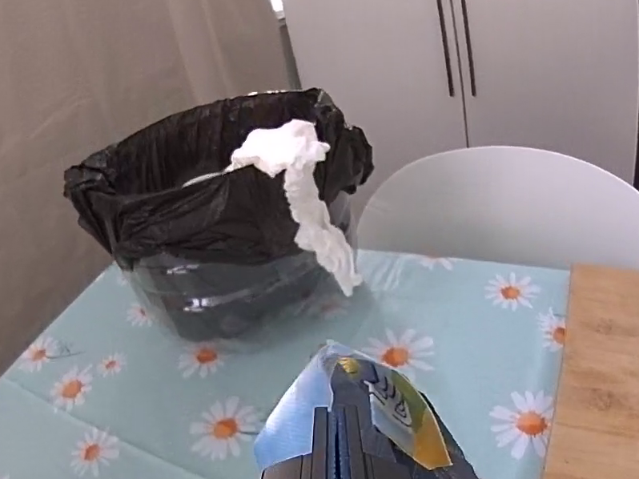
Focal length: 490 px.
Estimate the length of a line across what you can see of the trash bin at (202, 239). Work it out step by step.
True size: about 23.6 cm
Edges: (123, 269), (367, 141)
Size in the image = sqrt((367 - 123)^2 + (269 - 141)^2) = 276 px
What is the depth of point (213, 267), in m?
0.377
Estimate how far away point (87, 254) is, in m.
0.860
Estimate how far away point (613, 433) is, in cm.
29.1
